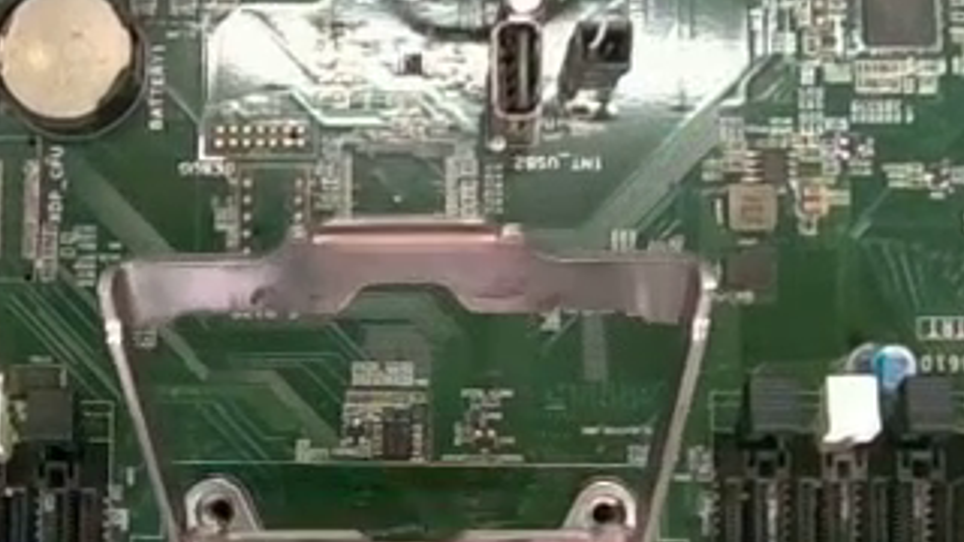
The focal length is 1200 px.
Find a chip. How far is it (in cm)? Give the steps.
Location: (899, 1)
Endpoints: (860, 10), (938, 10)
Apparent size = 938 - 860 = 78 px
Actual size ≈ 1.2 cm
Distance from the camera = focal length * actual size / apparent size = 1200 * 1.2 / 78 = 18.5 cm
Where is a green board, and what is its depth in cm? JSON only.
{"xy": [838, 121], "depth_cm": 17.4}
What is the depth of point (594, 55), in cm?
16.9
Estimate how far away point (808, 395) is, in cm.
15.6
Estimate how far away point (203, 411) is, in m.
0.17
